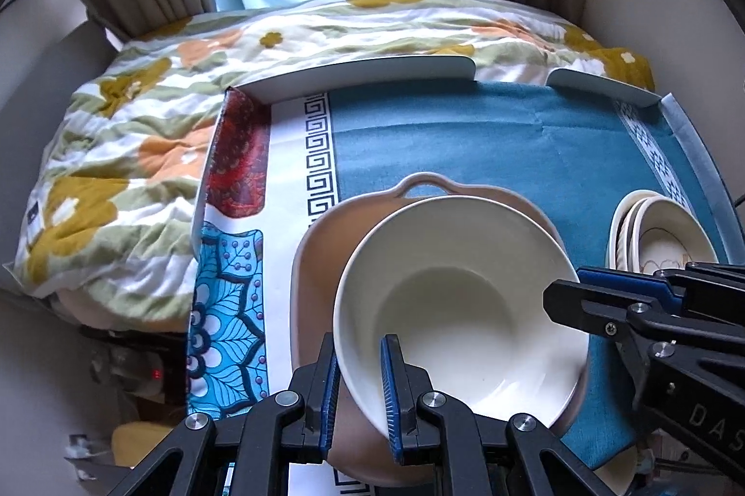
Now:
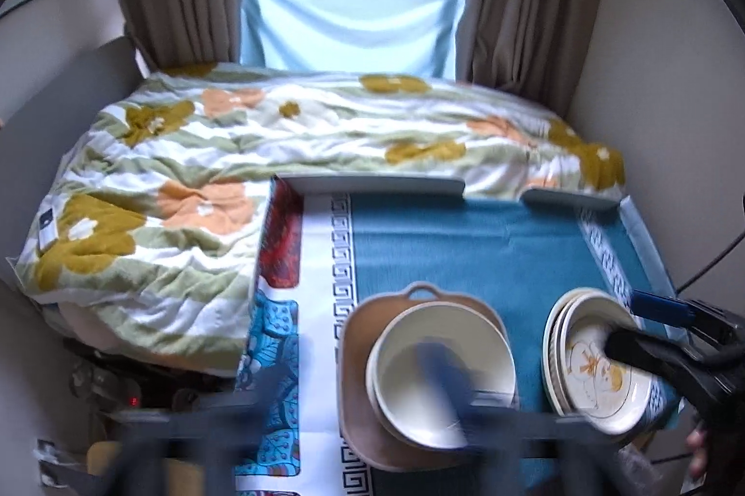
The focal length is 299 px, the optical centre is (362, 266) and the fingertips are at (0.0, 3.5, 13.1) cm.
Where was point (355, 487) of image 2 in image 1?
[351, 485]
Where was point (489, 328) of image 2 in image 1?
[532, 229]
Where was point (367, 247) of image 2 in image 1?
[352, 147]
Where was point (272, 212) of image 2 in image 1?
[224, 126]
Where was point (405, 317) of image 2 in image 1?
[393, 221]
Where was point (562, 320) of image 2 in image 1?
[630, 227]
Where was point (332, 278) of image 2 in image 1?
[306, 193]
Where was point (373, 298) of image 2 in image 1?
[347, 202]
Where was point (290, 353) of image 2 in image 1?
[253, 301]
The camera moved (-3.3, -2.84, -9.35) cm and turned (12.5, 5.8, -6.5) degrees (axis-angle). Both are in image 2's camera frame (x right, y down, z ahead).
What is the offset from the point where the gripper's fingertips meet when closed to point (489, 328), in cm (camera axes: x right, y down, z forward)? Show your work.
In image 1: (532, 229)
Lens distortion: too large to triangulate
Depth by eye ≈ 22.7 cm
Right of the camera ≈ 10.5 cm
Down from the camera ≈ 5.1 cm
Offset = (right, down, depth) − fingertips = (10.5, 5.1, 22.7) − (0.0, 3.5, 13.1) = (10.5, 1.6, 9.6) cm
If I closed now, would that point be between the fingertips? no
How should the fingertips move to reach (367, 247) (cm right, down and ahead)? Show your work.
In image 1: (352, 147)
Lens distortion: small
Corrected for the turn = (352, 147) rotated by (-12.5, -5.8, 6.5) degrees = (332, 215)
Disparity in x = 332 − 367 = -35 px
Pixels from centre = 332 − 362 = -30 px
Depth = (focal length × move right − pixels from centre × move ahead) / disparity = (299 × (-3.3) − (-30) × (-9.35)) / (-35) = (-986.7 − 280.5) / (-35) = -1267.2 / (-35) = 36.2 cm
Right of the camera = (x − centre x) × depth / focal length = (367 − 362) × 36.2 / 299 = 0.6 cm
Down from the camera = (y − centre y) × depth / focal length = (247 − 266) × 36.2 / 299 = -2.3 cm
Offset = (right, down, depth) − fingertips = (0.6, -2.3, 36.2) − (0.0, 3.5, 13.1) = (0.6, -5.8, 23.1) cm
If I closed now, would that point be between the fingertips? no
